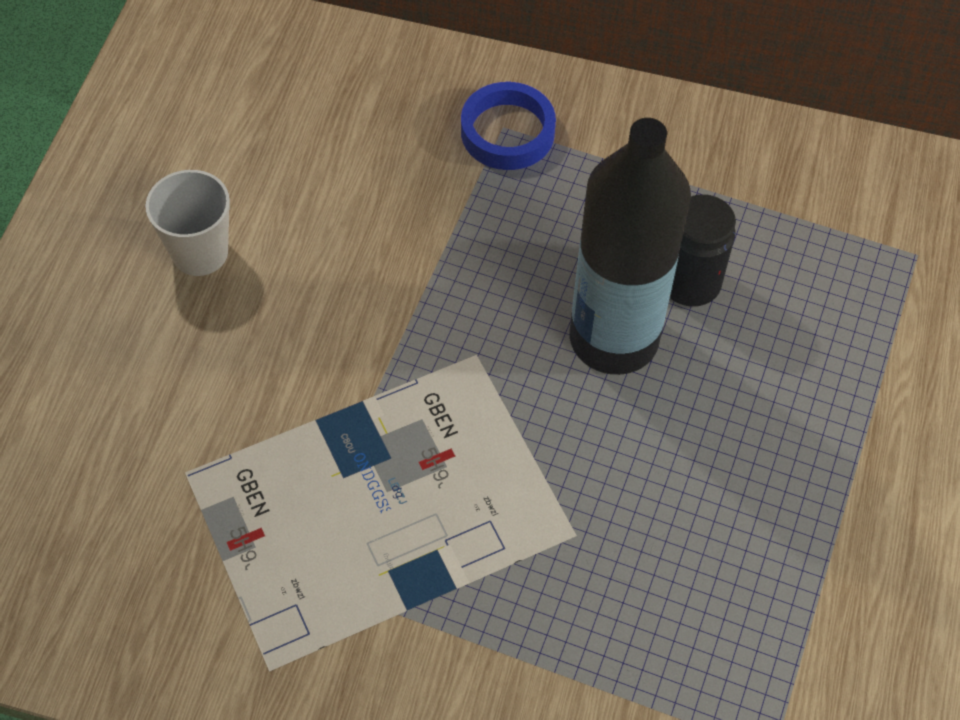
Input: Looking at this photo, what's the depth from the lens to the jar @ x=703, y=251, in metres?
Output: 1.44 metres
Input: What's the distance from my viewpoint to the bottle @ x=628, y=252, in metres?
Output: 1.31 metres
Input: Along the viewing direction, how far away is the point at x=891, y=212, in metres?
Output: 1.59 metres
